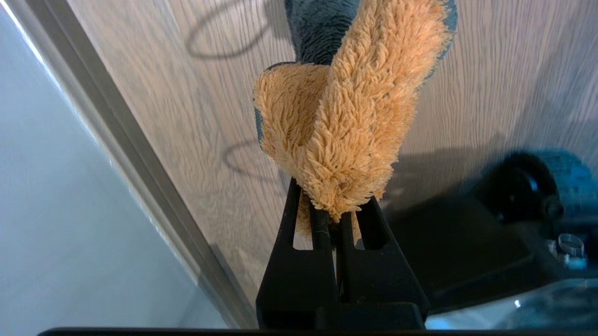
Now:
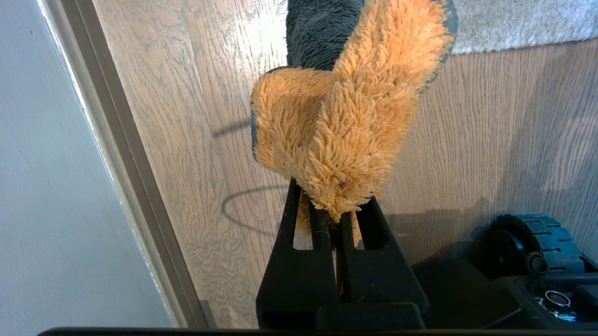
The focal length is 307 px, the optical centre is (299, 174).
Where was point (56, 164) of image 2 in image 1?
[25, 133]
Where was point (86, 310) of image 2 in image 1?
[96, 274]
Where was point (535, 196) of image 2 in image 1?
[556, 128]
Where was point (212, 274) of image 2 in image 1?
[218, 221]
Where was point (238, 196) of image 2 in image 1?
[235, 146]
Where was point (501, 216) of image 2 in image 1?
[516, 151]
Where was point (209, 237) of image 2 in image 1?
[209, 187]
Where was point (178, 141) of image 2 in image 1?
[161, 90]
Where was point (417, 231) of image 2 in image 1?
[425, 170]
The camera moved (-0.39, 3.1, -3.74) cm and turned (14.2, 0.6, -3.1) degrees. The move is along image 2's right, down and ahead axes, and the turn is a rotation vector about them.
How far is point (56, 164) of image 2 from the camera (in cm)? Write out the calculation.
Match in image 1: (25, 133)
Lens distortion: small
Without the rotation = (25, 133) rotated by (-14.2, -0.6, 3.1) degrees = (22, 194)
Parallax in x = 22 - 56 = -34 px
Pixels from centre = 22 - 299 = -277 px
Depth = (focal length × move right - pixels from centre × move ahead) / parallax = (307 × (-0.39) - (-277) × (-3.74)) / (-34) = (-119.73 - 1035.98) / (-34) = -1155.71 / (-34) = 34.0 cm
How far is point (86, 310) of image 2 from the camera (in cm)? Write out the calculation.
Match in image 1: (96, 274)
Lens distortion: small
Without the rotation = (96, 274) rotated by (-14.2, -0.6, 3.1) degrees = (59, 355)
Parallax in y = 355 - 310 = 45 px
Pixels from centre = 355 - 174 = 181 px
Depth = (focal length × move down - pixels from centre × move ahead) / parallax = (307 × 3.1 - 181 × (-3.74)) / 45 = (951.7 - (-676.94)) / 45 = 1628.64 / 45 = 36.2 cm
